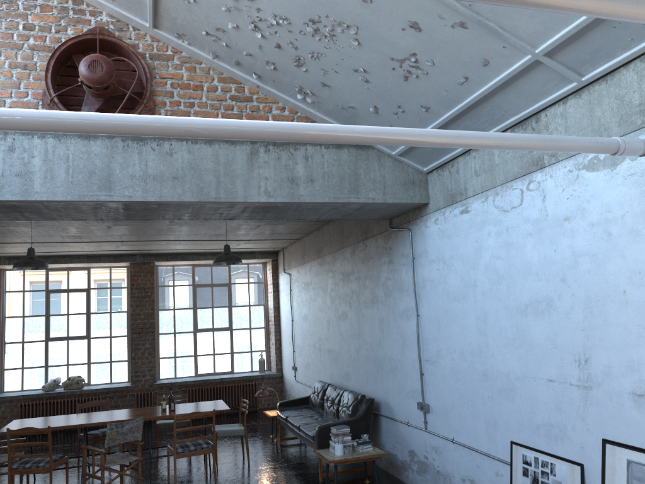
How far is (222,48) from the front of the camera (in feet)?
18.6

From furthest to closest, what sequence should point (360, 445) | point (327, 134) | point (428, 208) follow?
point (360, 445) > point (428, 208) > point (327, 134)

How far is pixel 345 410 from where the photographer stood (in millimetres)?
8139

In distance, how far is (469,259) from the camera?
5.68 m

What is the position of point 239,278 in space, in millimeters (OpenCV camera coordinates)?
(-2220, 963, 14859)

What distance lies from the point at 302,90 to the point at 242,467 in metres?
5.69

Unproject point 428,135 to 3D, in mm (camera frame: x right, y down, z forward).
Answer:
(553, -557, 2912)

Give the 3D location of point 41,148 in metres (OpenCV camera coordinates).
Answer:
(-2.69, -0.90, 5.35)

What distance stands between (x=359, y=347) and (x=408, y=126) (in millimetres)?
4152

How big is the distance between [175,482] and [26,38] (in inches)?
222

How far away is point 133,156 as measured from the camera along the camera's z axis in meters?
5.59

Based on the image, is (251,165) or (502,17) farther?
(251,165)

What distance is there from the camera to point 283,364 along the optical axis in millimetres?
13947

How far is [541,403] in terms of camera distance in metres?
4.66

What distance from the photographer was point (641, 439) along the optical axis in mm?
3706

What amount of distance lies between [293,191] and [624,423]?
12.1 ft

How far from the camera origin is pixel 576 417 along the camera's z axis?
4.27 m

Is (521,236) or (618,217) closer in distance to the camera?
(618,217)

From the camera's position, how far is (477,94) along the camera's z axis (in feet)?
15.5

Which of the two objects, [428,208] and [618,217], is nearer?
[618,217]

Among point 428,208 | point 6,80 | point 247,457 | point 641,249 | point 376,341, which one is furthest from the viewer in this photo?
point 247,457

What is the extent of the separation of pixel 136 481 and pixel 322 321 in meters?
4.23

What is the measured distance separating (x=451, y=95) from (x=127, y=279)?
437 inches
